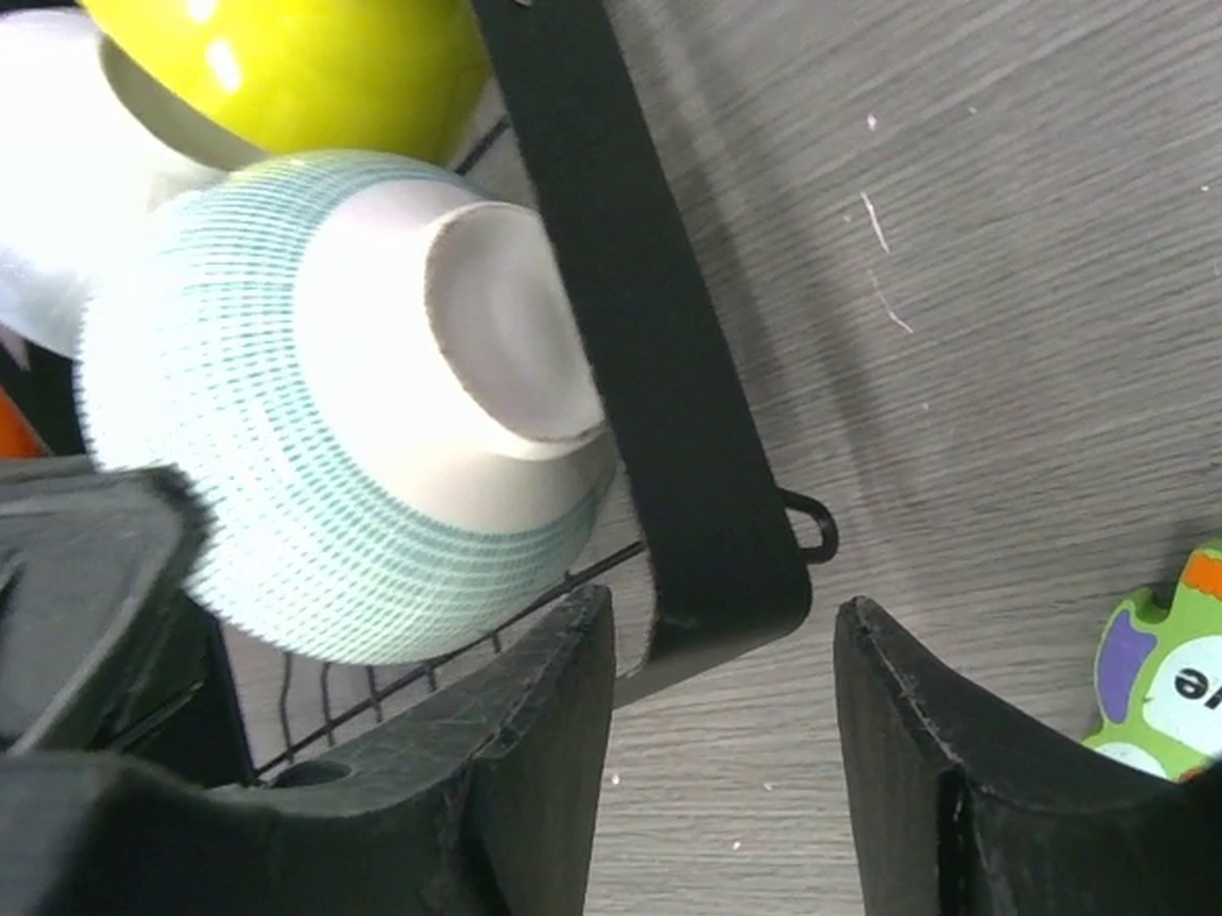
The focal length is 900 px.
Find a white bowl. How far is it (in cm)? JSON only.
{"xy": [333, 360], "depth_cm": 14.9}
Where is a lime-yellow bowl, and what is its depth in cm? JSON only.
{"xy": [315, 73], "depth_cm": 20.9}
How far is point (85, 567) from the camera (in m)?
0.154
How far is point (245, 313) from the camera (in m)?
0.149
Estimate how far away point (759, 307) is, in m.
0.247
